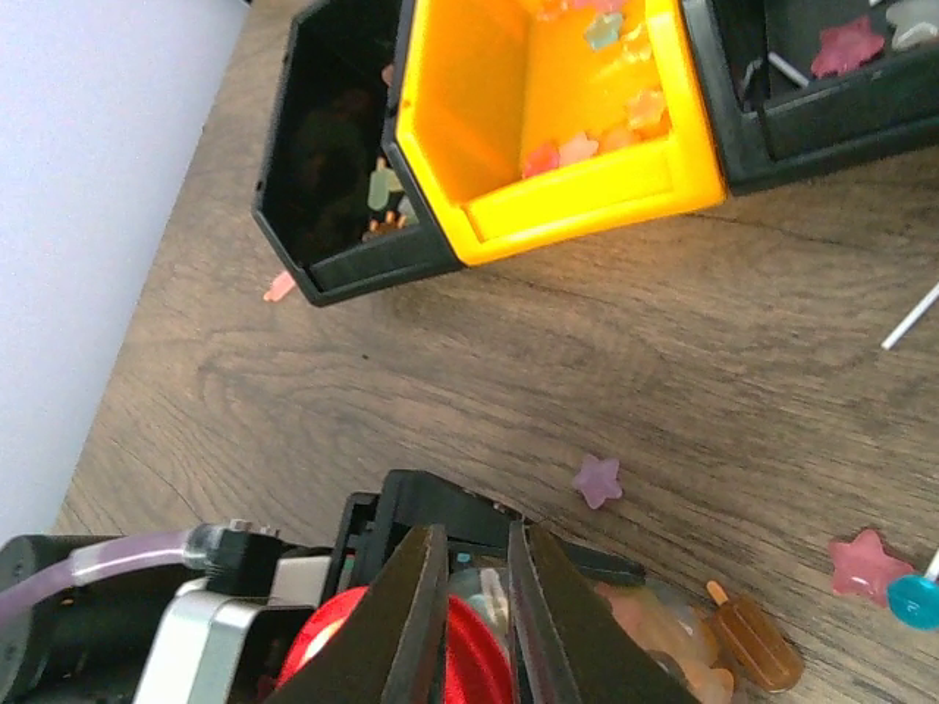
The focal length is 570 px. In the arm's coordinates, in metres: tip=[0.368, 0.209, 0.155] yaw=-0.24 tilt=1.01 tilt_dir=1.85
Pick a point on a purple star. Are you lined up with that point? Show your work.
Purple star: pixel (594, 480)
Where the gripper would land if lowered straight down: (724, 573)
Offset right in the image ~ -0.045 m
Offset up in the image ~ 0.035 m
Image right, in the arm's axes = (cos(yaw), sin(yaw)) = (cos(-0.24), sin(-0.24)) = (0.971, -0.238)
Image up, in the arm's axes = (-sin(yaw), cos(yaw)) = (0.238, 0.971)
Move = offset right * image right + offset up * image up = -0.045 * (0.971, -0.238) + 0.035 * (0.238, 0.971) = (-0.035, 0.045) m
Goal = tip + move = (0.368, 0.209) + (-0.035, 0.045) = (0.333, 0.254) m
Distance to move = sqrt((-0.035)**2 + 0.045**2) = 0.057 m
Lined up (within 0.02 m)? 0.057 >= 0.02, so no
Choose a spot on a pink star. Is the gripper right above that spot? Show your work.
Pink star: pixel (866, 571)
Where the gripper would land if lowered straight down: (724, 573)
Offset right in the image ~ 0.041 m
Offset up in the image ~ 0.000 m
Image right, in the arm's axes = (cos(yaw), sin(yaw)) = (cos(-0.24), sin(-0.24)) = (0.971, -0.238)
Image up, in the arm's axes = (-sin(yaw), cos(yaw)) = (0.238, 0.971)
Move = offset right * image right + offset up * image up = 0.041 * (0.971, -0.238) + 0.000 * (0.238, 0.971) = (0.040, -0.010) m
Goal = tip + move = (0.368, 0.209) + (0.040, -0.010) = (0.408, 0.199) m
Distance to move = sqrt(0.040**2 + (-0.010)**2) = 0.041 m
Lined up (within 0.02 m)? 0.041 >= 0.02, so no
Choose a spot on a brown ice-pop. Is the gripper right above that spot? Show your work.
Brown ice-pop: pixel (744, 627)
Where the gripper would land if lowered straight down: (724, 573)
Offset right in the image ~ 0.004 m
Offset up in the image ~ -0.017 m
Image right, in the arm's axes = (cos(yaw), sin(yaw)) = (cos(-0.24), sin(-0.24)) = (0.971, -0.238)
Image up, in the arm's axes = (-sin(yaw), cos(yaw)) = (0.238, 0.971)
Move = offset right * image right + offset up * image up = 0.004 * (0.971, -0.238) + (-0.017) * (0.238, 0.971) = (0.000, -0.017) m
Goal = tip + move = (0.368, 0.209) + (0.000, -0.017) = (0.368, 0.192) m
Distance to move = sqrt(0.000**2 + (-0.017)**2) = 0.017 m
Lined up (within 0.02 m)? 0.017 < 0.02, so yes
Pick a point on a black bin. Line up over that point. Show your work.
Black bin: pixel (781, 132)
Where the gripper would land if lowered straight down: (724, 573)
Offset right in the image ~ 0.050 m
Offset up in the image ~ 0.131 m
Image right, in the arm's axes = (cos(yaw), sin(yaw)) = (cos(-0.24), sin(-0.24)) = (0.971, -0.238)
Image up, in the arm's axes = (-sin(yaw), cos(yaw)) = (0.238, 0.971)
Move = offset right * image right + offset up * image up = 0.050 * (0.971, -0.238) + 0.131 * (0.238, 0.971) = (0.080, 0.115) m
Goal = tip + move = (0.368, 0.209) + (0.080, 0.115) = (0.448, 0.324) m
Distance to move = sqrt(0.080**2 + 0.115**2) = 0.140 m
Lined up before moving (within 0.02 m)? 0.140 >= 0.02, so no
